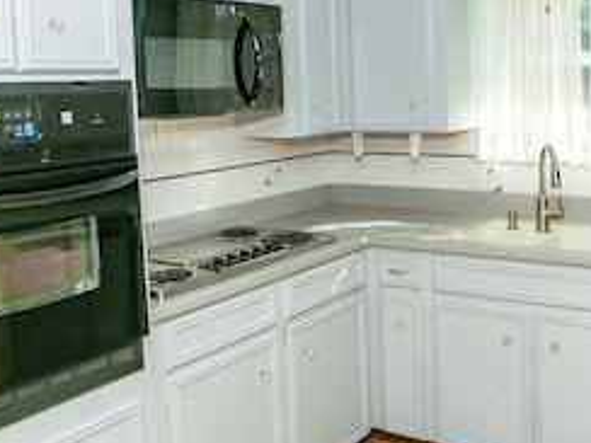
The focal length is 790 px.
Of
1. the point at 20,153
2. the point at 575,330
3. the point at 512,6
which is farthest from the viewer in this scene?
the point at 512,6

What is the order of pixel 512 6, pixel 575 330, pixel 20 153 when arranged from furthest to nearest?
pixel 512 6 → pixel 575 330 → pixel 20 153

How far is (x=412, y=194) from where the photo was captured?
12.3 feet

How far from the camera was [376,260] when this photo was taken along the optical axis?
3.24m

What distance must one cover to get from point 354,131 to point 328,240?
0.72m

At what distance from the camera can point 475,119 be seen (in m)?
3.49

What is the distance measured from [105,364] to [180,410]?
0.37m

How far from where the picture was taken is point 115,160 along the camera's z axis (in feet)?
7.11

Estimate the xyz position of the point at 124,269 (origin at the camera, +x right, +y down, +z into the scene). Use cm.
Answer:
(-44, 12, 223)

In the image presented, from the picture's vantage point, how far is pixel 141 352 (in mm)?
2349

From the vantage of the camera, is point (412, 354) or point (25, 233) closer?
point (25, 233)

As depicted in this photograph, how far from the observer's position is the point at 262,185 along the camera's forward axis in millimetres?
3589

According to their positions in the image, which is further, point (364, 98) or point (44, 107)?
point (364, 98)

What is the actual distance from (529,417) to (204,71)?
5.68 ft

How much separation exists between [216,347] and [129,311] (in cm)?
44

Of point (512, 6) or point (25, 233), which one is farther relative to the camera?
point (512, 6)

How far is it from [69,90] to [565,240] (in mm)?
1916

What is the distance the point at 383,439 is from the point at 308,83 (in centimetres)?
153

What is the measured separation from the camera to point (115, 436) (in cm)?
230

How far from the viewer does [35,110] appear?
6.50 ft

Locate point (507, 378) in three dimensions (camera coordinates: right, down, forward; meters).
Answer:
(0.81, 0.60, 2.98)

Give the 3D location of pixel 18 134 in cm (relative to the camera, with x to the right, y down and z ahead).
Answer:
(-62, -21, 195)

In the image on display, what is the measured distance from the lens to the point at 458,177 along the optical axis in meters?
3.61
